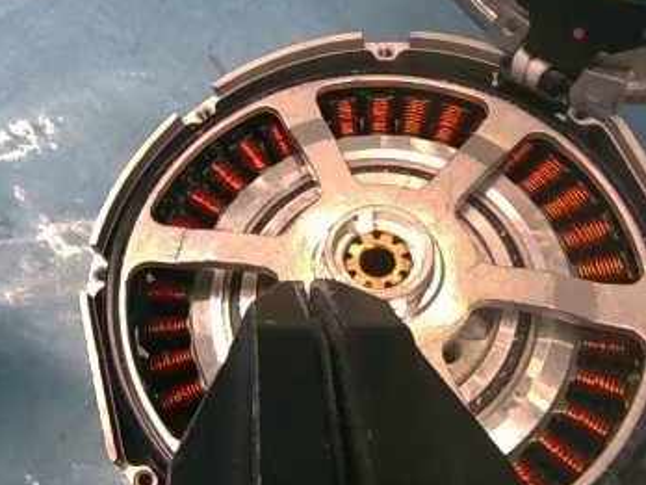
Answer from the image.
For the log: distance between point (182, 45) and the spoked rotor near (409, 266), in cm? 9.6
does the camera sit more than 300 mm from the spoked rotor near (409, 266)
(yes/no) no
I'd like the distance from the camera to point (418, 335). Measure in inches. 4.5
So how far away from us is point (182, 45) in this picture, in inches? 7.1
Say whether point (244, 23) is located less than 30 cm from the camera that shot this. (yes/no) yes
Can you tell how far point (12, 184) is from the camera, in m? 0.166
